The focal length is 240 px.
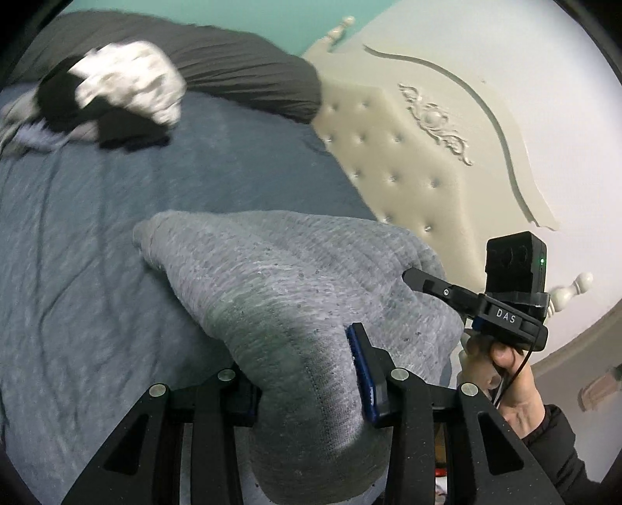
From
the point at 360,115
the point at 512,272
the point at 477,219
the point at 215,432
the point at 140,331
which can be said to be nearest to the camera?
the point at 215,432

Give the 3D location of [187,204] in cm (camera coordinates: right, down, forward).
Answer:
(-21.2, -9.8, 36.5)

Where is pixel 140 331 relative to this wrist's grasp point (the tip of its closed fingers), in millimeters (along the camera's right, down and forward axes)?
(-205, 51, 95)

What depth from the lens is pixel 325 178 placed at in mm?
731

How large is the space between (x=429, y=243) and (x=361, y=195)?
0.284m

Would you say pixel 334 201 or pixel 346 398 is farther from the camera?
pixel 334 201

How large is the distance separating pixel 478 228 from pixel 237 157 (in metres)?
0.683

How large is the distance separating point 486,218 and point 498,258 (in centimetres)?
45.7

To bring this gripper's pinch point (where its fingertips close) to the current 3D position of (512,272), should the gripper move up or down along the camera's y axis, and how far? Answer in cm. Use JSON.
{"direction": "up", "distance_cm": 2.3}

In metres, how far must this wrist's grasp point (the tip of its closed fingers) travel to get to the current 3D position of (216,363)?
0.204

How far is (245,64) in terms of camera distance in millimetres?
546

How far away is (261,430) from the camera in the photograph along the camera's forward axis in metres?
0.069

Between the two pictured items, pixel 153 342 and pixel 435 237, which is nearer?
pixel 153 342

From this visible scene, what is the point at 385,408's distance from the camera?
0.212ft

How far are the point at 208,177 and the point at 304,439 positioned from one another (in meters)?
0.476

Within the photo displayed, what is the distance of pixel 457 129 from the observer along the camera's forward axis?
547 mm

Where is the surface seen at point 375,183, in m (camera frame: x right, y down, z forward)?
(0.217, -0.260, 0.750)

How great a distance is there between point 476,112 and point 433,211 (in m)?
0.371

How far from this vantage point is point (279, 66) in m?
0.623

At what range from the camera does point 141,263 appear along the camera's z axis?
264 mm

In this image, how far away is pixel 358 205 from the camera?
0.749 m

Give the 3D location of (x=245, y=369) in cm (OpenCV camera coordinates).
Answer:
(-2.5, 4.1, 8.1)

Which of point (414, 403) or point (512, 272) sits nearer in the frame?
point (414, 403)

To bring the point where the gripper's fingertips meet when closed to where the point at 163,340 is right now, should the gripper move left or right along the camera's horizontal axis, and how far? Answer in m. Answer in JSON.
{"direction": "left", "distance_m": 0.180}

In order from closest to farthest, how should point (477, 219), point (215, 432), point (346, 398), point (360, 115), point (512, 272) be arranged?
point (215, 432) → point (346, 398) → point (512, 272) → point (477, 219) → point (360, 115)

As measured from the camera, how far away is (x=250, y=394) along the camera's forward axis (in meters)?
0.071

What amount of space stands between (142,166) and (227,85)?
1.471 ft
